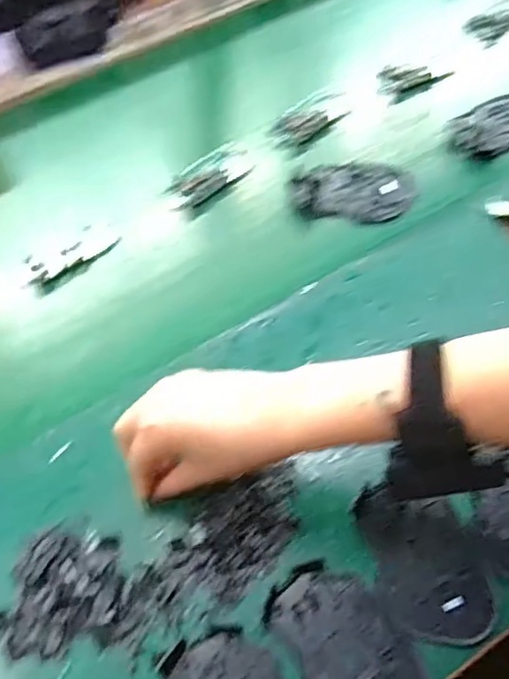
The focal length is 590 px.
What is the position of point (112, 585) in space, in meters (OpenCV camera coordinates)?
(-0.094, 0.163, 0.373)

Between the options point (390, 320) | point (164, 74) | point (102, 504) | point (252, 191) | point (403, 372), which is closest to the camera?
point (403, 372)

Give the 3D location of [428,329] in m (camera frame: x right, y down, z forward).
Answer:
(0.144, -0.006, 0.503)

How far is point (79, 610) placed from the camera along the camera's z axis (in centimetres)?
36.4

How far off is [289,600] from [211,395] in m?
0.145

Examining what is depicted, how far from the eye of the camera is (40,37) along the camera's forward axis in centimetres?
73.1

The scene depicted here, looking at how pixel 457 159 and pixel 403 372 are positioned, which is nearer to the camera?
pixel 403 372

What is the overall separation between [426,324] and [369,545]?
197 millimetres

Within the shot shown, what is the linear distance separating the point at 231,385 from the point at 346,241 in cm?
24.3

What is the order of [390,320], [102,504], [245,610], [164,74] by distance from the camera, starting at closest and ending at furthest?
[245,610] < [102,504] < [390,320] < [164,74]

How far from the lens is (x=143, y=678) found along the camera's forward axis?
0.346 m

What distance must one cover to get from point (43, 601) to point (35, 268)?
301 mm

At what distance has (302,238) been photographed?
1.849ft

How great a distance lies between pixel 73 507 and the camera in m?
0.407

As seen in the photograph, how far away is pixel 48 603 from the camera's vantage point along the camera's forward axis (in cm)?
36.5

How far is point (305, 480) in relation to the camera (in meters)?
0.417

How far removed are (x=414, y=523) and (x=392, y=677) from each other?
0.104 m

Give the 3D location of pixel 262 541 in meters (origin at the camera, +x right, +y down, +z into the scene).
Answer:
(0.005, 0.139, 0.392)

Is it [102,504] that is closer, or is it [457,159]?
[102,504]

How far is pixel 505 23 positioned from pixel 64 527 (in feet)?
2.435

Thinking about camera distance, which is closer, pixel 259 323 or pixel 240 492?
pixel 240 492

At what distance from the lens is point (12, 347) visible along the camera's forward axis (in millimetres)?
511

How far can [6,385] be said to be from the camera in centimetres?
48.7
